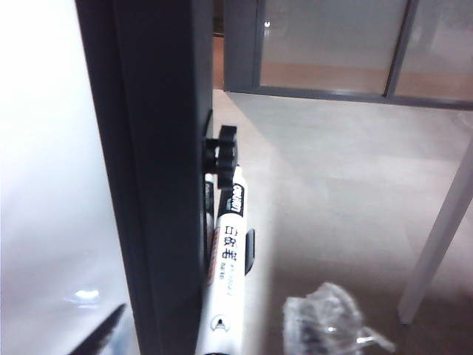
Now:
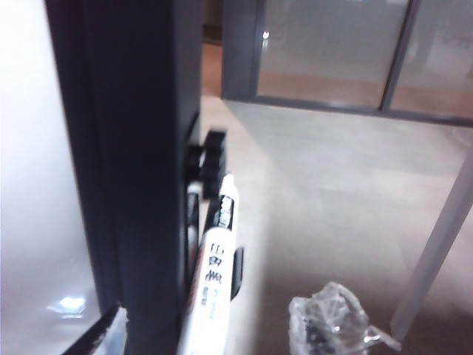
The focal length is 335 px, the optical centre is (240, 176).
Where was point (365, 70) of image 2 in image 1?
[368, 57]
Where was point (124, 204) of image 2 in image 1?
[153, 190]
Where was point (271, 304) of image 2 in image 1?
[280, 291]
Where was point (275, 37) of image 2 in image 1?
[276, 26]
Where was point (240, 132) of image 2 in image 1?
[245, 123]
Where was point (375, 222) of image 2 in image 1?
[381, 208]
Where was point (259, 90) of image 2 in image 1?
[261, 81]
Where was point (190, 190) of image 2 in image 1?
[207, 179]
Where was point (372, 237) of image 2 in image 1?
[378, 224]
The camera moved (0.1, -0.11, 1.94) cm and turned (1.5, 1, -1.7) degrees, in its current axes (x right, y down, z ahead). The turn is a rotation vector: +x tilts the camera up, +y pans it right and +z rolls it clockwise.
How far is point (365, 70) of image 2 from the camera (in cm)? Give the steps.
Match in image 1: (368, 57)
Lens distortion: small
With the camera's turn undone = (368, 57) rotated by (-1.5, -1, 1.7) degrees = (364, 71)
Disparity in x = 364 - 365 = -1 px, too small to triangulate
Estimated depth: about 239.8 cm
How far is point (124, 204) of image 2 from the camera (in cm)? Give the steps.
Match in image 1: (153, 190)
Lens distortion: small
With the camera's turn undone = (153, 190) rotated by (-1.5, -1, 1.7) degrees = (146, 196)
Disparity in x = 146 - 124 = 22 px
Pixels from centre = 146 - 240 = -94 px
Depth = (focal length * move right - pixels from centre * move ahead) / disparity = (335 * 0.1 - (-94) * 1.94) / 22 = (33.5 - (-182.36)) / 22 = 215.86 / 22 = 9.8 cm
